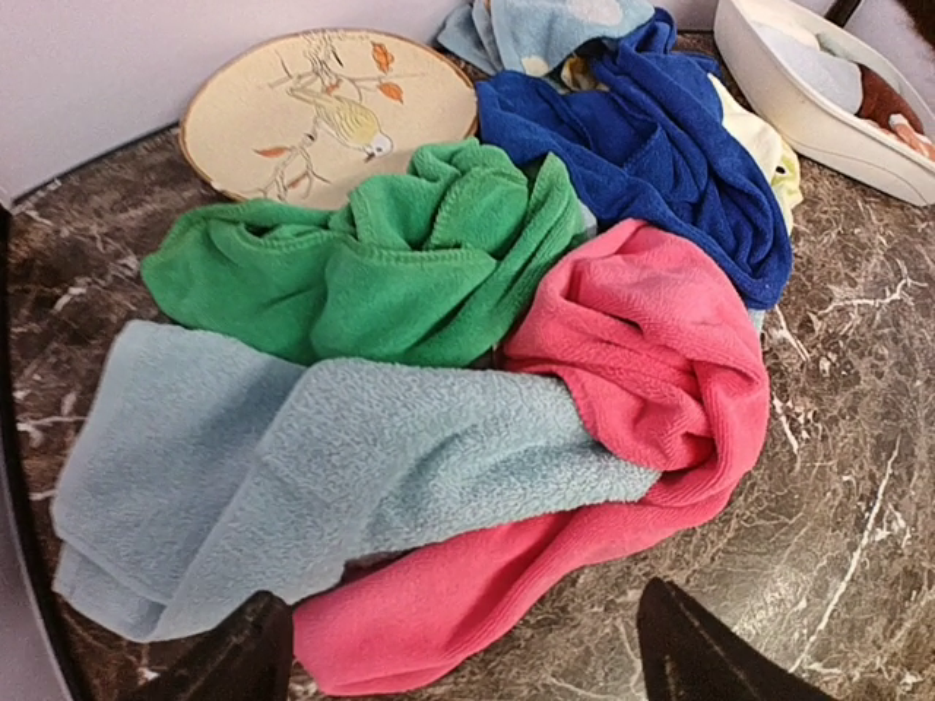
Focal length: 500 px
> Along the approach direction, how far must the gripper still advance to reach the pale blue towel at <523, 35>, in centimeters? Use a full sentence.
Moving straight along its axis, the tool tip reaches the level of the pale blue towel at <523, 35> after 33 cm.
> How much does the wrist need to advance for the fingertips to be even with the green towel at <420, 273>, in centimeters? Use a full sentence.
The forward offset of the green towel at <420, 273> from the gripper's fingertips along the gripper's axis is 14 cm.
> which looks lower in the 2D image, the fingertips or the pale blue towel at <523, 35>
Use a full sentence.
In the 2D image, the fingertips appear lower than the pale blue towel at <523, 35>.
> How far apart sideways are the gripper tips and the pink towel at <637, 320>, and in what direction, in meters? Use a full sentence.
The side offset from the fingertips to the pink towel at <637, 320> works out to 0.07 m right.
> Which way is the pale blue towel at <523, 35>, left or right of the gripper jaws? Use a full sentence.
Measured against the claw, the pale blue towel at <523, 35> lies right.
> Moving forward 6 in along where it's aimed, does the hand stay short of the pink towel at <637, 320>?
no
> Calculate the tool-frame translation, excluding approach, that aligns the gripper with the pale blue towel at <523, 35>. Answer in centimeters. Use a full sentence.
The alignment correction needed for the pale blue towel at <523, 35> in the end effector's frame is 5 cm right and 17 cm up.
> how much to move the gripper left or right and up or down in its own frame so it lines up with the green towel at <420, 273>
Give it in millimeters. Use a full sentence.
The alignment correction needed for the green towel at <420, 273> in the gripper frame is 18 mm left and 32 mm up.
